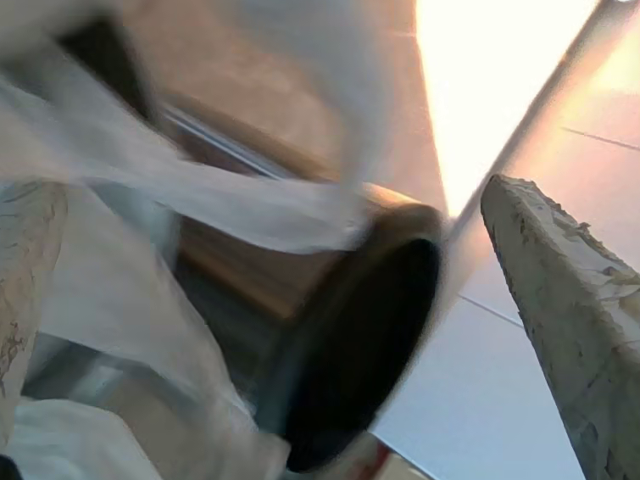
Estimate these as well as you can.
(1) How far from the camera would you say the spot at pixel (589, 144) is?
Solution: 4.1 ft
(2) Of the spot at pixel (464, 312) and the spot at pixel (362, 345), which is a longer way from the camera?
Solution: the spot at pixel (464, 312)
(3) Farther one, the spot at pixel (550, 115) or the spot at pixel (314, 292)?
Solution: the spot at pixel (550, 115)
